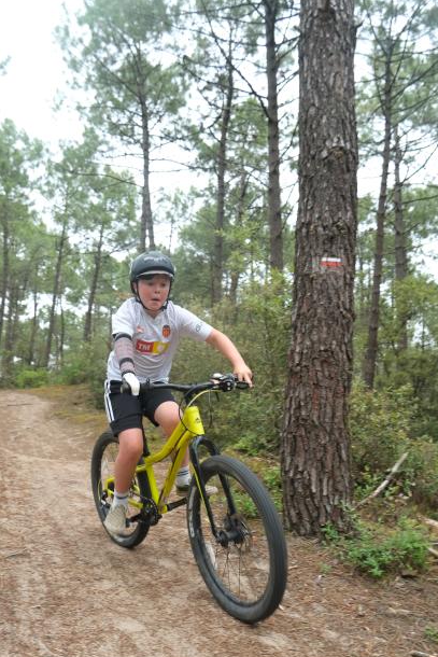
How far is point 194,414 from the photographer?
9.54ft

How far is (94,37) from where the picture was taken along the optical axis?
42.4 feet

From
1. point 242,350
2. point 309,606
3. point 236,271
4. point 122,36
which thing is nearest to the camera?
point 309,606

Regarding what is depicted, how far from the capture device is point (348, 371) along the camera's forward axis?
147 inches

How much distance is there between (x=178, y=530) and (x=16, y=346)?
3046 cm

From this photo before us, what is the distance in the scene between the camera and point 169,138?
44.3 ft

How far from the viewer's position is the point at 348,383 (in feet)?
12.2

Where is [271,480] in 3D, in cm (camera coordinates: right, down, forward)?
(51, 149, 450)

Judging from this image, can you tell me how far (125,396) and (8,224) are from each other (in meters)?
21.2

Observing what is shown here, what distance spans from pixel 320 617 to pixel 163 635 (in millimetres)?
935

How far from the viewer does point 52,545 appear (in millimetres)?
3369

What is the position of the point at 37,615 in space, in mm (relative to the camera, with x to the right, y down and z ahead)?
(-985, 1555, 2372)

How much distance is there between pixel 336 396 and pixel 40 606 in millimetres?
2463

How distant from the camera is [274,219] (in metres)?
9.55

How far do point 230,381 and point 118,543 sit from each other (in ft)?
5.56

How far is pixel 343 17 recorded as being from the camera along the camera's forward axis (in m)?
4.06

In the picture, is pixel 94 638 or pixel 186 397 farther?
pixel 186 397

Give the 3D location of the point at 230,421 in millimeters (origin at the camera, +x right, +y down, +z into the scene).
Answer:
(161, 1316, 6528)

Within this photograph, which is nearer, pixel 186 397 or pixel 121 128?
pixel 186 397

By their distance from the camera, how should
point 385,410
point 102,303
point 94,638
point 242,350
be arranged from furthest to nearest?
1. point 102,303
2. point 242,350
3. point 385,410
4. point 94,638

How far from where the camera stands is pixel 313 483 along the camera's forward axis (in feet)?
11.5

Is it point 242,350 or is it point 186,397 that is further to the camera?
point 242,350

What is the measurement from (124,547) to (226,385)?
1.67m
